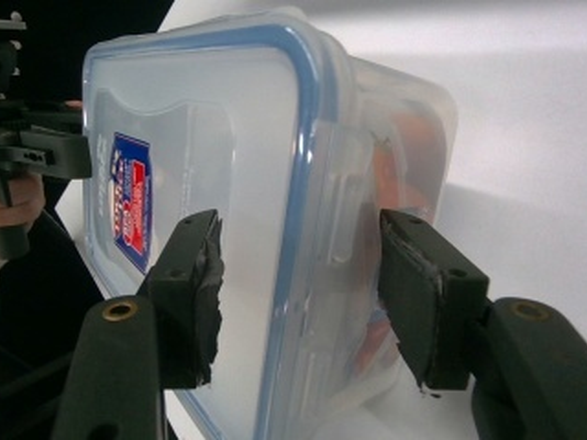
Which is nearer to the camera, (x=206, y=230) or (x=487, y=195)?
(x=206, y=230)

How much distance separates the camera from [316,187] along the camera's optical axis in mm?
84

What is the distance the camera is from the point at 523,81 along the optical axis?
160mm

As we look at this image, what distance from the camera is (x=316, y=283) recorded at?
0.300 ft

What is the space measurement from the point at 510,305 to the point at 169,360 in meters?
0.062

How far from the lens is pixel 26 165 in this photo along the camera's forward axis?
213 millimetres

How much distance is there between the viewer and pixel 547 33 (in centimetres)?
16.1

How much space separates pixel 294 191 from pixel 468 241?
0.308 feet

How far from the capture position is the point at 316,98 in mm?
79

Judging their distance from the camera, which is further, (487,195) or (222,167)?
(487,195)

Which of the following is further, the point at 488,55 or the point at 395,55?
the point at 395,55

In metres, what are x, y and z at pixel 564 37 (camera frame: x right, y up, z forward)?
(0.101, 0.069, 0.157)

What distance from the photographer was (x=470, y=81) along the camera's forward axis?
0.175 meters

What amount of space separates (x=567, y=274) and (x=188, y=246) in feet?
0.386

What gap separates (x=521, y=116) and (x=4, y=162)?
254 millimetres

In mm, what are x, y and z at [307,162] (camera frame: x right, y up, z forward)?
(3, 12, 82)

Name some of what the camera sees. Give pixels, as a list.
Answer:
- wall (413, 175)
- see-through lid (199, 184)

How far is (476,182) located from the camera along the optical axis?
158 mm
